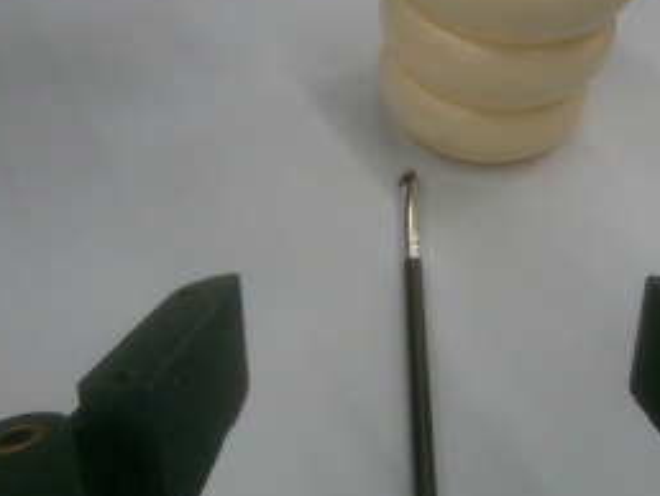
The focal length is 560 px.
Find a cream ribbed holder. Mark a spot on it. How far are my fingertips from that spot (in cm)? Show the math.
Where the fingertips would meet: pixel (431, 300), depth ≈ 11.2 cm
Cream ribbed holder: pixel (495, 26), depth ≈ 20.2 cm
Forward = object depth - fingertip depth = 20.2 - 11.2 = 9.0 cm
Right of the fingertips ≈ 3.0 cm
Down from the fingertips ≈ -9.4 cm
Distance = √(forward² + right² + down²) = √(9.0² + 3.0² + (-9.4)²) = 13.4 cm
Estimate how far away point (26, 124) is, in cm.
26.3
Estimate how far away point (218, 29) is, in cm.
30.9
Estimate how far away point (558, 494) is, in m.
0.189
